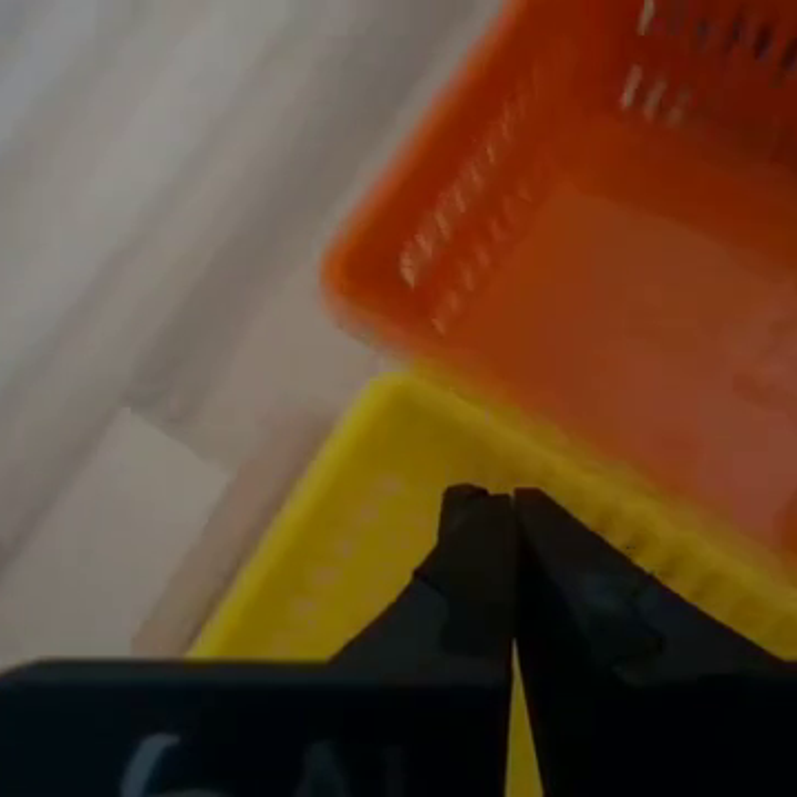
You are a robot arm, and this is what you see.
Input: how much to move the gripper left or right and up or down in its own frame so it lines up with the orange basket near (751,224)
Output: It's 2.7 in right and 1.4 in up in the gripper's frame.
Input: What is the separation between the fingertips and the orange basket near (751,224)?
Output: 4.9 in away.
